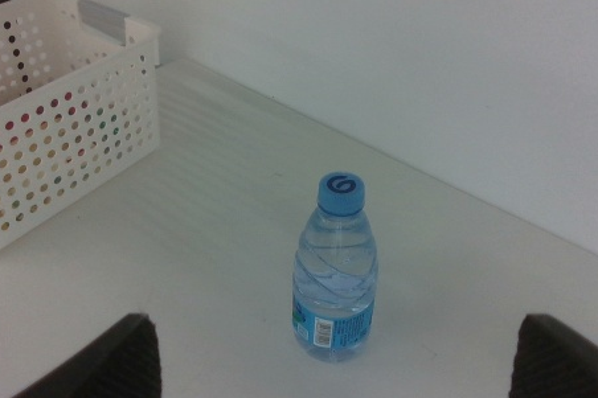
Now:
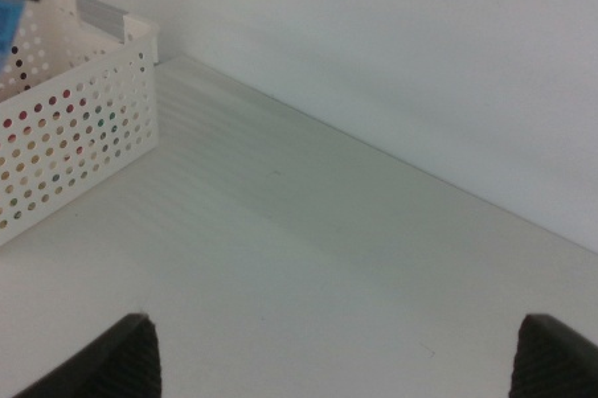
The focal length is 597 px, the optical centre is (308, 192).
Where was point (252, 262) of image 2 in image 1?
[253, 263]
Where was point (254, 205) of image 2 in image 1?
[255, 207]
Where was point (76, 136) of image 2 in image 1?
[77, 139]
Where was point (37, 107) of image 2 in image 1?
[39, 110]
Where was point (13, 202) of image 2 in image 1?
[15, 205]
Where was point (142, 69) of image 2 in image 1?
[143, 71]
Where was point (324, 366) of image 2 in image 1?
[326, 367]
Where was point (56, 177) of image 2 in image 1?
[58, 180]
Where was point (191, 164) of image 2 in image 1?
[192, 166]
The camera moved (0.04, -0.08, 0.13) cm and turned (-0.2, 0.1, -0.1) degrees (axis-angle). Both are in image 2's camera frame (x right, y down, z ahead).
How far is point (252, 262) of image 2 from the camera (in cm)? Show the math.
Same point in image 1: (253, 263)
Lens distortion: small
Without the rotation = (253, 263) rotated by (0.2, -0.1, 0.1) degrees = (252, 261)
Shift in y = 261 - 262 = -1 px, too small to triangulate
Depth by eye ≈ 56.4 cm
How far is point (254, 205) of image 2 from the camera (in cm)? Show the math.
Same point in image 1: (255, 207)
Lens distortion: small
Without the rotation = (255, 207) rotated by (0.2, -0.1, 0.1) degrees = (254, 205)
Shift in x = 254 - 254 = 0 px, too small to triangulate
Depth by eye ≈ 62.7 cm
